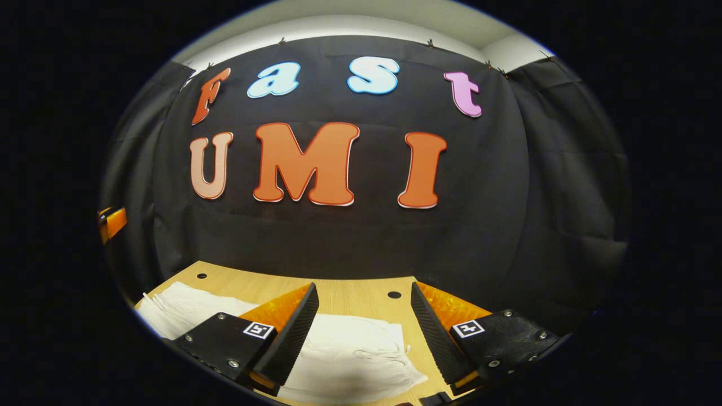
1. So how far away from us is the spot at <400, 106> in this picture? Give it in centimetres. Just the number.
48.0
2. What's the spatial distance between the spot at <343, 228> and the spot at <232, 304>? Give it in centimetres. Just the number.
50.7
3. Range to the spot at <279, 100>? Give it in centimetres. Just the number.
43.6
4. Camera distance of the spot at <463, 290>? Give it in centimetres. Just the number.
66.5
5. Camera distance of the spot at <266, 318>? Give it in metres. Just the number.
0.077
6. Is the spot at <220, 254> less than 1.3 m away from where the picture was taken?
Yep.
